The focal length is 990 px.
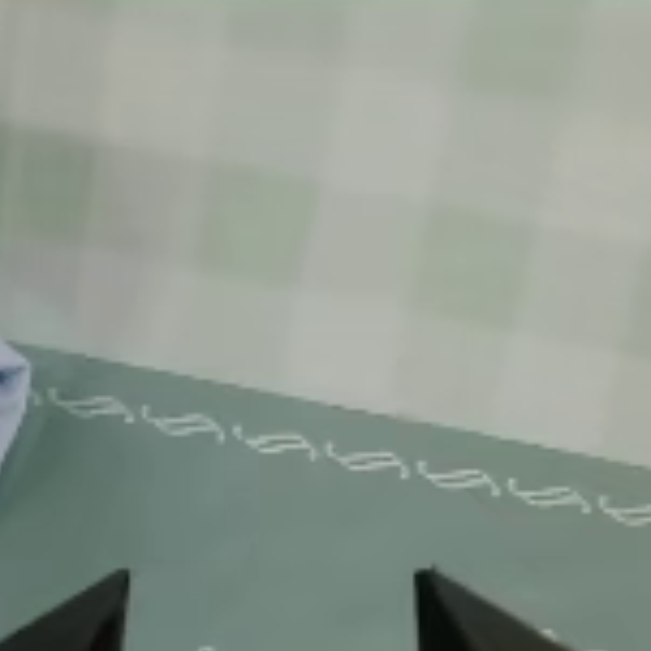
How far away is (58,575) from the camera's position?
386 mm

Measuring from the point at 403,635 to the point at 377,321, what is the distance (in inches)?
5.03

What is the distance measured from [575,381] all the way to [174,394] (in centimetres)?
15.5

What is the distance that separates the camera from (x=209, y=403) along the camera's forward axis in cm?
38.1

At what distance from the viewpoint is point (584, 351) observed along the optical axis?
38.5 cm

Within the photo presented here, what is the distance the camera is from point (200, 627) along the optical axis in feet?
1.277

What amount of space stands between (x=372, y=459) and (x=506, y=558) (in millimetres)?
67

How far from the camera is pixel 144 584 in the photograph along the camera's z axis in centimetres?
38.7

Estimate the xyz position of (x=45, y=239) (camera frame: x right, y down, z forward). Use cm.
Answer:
(-10.6, -3.3, 37.2)

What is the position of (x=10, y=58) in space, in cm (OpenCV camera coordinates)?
(-11.5, -9.7, 36.3)

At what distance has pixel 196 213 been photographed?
0.373 meters

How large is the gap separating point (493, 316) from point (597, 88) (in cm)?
8.9

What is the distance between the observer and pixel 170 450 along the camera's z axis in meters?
0.383

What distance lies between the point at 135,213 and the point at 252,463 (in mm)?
106

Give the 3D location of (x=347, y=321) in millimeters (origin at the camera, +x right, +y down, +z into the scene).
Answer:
(8, -2, 380)

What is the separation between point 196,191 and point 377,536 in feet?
0.497

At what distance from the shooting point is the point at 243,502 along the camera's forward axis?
0.385 meters

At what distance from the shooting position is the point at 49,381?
37.9 cm
